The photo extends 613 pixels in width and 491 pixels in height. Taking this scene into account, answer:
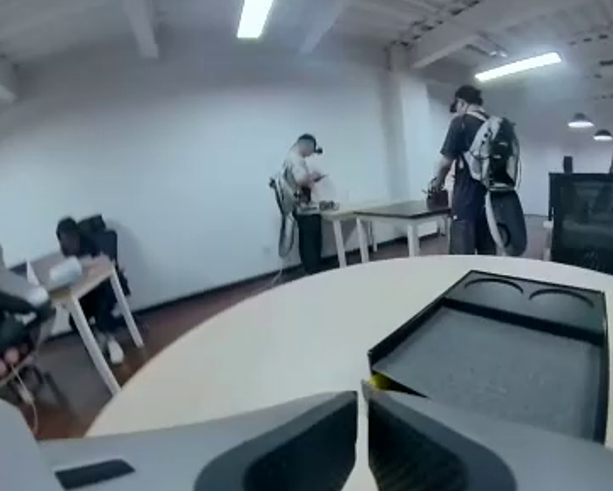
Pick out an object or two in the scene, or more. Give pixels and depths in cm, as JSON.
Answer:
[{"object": "box", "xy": [501, 352], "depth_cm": 18.8}]

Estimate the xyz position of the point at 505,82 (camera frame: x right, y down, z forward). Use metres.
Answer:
(3.205, -2.888, 3.115)

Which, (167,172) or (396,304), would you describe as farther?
(167,172)

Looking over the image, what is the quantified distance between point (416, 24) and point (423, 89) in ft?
2.904

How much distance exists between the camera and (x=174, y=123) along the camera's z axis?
2.390 metres

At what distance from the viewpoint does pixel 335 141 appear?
115.86 inches

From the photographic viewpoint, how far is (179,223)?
8.505 ft

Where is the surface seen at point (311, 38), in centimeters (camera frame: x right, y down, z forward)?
(-4.2, -214.1, 228.8)

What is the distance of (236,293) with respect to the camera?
109.88 inches

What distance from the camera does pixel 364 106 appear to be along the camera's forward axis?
2.968 m

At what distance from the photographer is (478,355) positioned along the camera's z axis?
0.648 feet

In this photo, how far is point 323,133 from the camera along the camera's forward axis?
2.877 meters

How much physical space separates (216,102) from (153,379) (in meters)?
2.757

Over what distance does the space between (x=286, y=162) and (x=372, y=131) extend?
1349 millimetres

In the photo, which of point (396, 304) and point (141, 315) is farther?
point (141, 315)

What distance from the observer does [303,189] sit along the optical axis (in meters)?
2.503

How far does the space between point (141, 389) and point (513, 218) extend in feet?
5.427

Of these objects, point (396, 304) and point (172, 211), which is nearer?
point (396, 304)
